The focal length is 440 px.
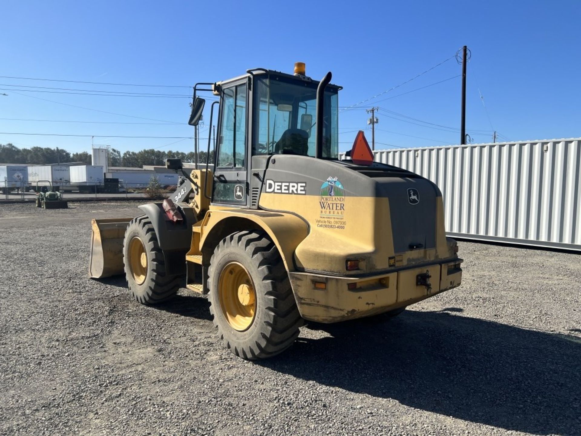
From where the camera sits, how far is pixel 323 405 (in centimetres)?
350

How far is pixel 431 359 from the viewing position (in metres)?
4.44

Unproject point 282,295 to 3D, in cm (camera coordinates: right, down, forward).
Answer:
(-7, 70, 398)

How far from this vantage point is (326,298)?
3.68m

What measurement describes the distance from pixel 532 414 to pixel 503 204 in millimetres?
9336

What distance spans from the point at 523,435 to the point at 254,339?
227 centimetres

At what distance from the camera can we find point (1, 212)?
23.7 m

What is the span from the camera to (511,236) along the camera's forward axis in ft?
38.0

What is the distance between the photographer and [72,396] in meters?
3.59

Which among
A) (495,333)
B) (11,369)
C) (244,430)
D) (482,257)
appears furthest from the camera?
(482,257)

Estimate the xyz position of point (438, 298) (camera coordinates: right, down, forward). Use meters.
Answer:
(2.29, 1.25, 6.81)

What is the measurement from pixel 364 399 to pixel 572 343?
9.50 feet

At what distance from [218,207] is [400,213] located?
2.27m

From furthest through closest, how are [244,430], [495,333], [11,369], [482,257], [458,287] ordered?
[482,257] > [458,287] > [495,333] > [11,369] > [244,430]

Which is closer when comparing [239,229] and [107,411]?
[107,411]

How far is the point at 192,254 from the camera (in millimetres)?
5395

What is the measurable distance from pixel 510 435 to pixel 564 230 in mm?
9166

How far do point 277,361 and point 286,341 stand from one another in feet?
1.08

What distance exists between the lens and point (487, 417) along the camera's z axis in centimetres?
333

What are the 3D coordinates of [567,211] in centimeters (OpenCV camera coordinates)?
(662, -16, 1056)

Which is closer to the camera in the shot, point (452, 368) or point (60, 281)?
point (452, 368)

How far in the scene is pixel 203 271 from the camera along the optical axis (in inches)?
198

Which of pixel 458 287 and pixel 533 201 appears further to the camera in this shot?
pixel 533 201
